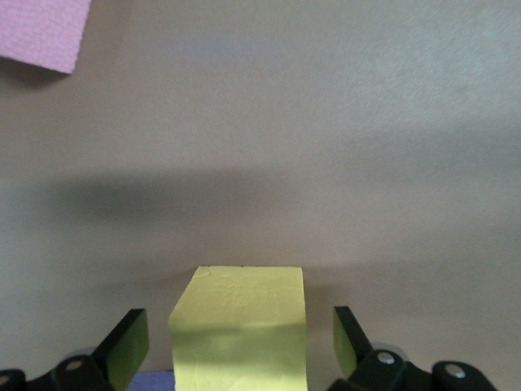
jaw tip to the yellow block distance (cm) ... 3
